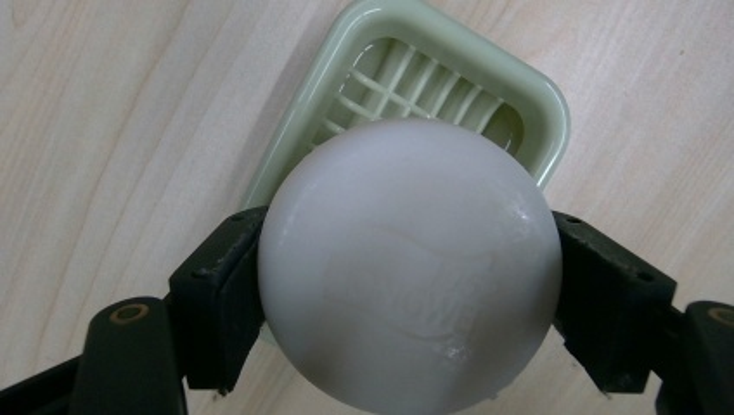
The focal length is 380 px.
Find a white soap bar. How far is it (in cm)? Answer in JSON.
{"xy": [409, 263], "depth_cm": 7.2}
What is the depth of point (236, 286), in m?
0.07
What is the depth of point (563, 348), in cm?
16.7
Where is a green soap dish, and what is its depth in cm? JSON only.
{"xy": [404, 64], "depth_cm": 13.7}
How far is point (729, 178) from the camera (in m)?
0.16
